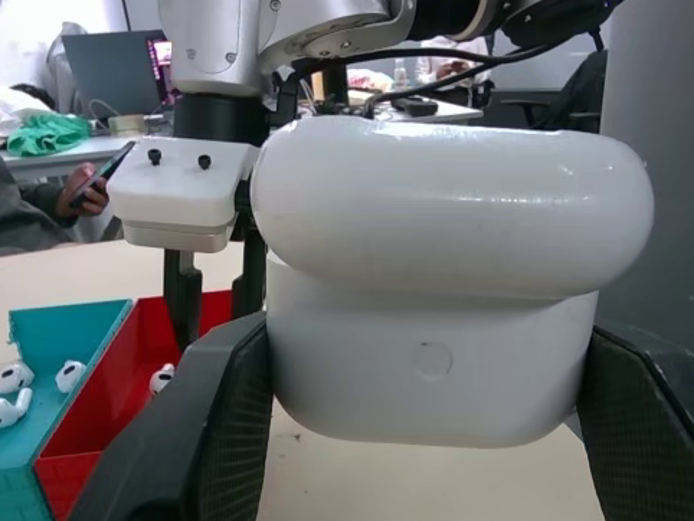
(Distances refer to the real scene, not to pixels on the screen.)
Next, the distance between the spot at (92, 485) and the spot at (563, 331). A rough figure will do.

Around 6 centimetres

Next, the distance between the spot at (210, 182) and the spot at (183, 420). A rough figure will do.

Around 17 centimetres

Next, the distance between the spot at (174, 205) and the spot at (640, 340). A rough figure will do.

Around 18 centimetres

